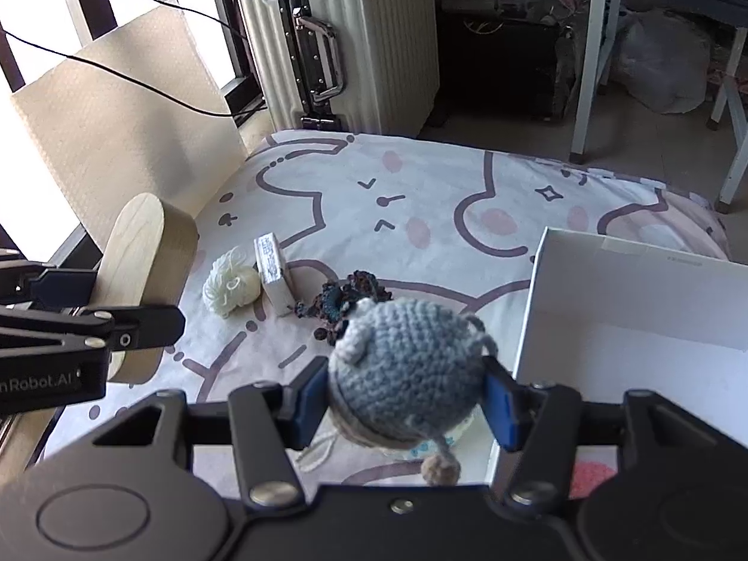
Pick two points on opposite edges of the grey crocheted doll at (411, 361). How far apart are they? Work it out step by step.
Actual span: about 4.4 cm
Edges: (385, 447), (429, 302)
Span in the image = sqrt((429 - 385)^2 + (447 - 302)^2) = 152 px
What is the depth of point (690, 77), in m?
0.914
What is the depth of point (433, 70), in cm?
89.1
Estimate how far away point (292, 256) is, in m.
0.516
